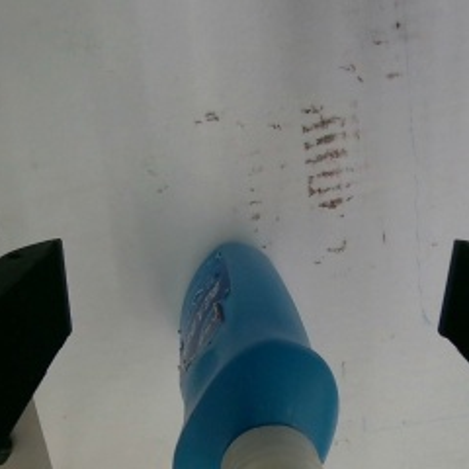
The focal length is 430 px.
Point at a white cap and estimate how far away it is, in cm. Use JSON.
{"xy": [270, 446], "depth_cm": 12.6}
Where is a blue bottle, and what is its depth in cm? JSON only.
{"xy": [258, 393], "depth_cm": 14.0}
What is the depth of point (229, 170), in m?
0.293
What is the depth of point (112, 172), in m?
0.290
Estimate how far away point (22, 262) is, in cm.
8.5
